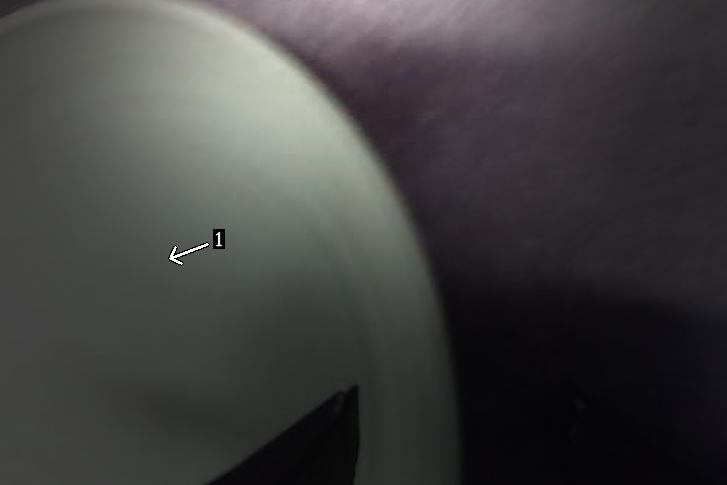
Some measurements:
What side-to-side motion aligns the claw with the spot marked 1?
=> 7.1 cm left.
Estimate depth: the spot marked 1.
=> 16.6 cm.
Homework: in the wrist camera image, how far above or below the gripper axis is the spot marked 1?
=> 1.7 cm up.
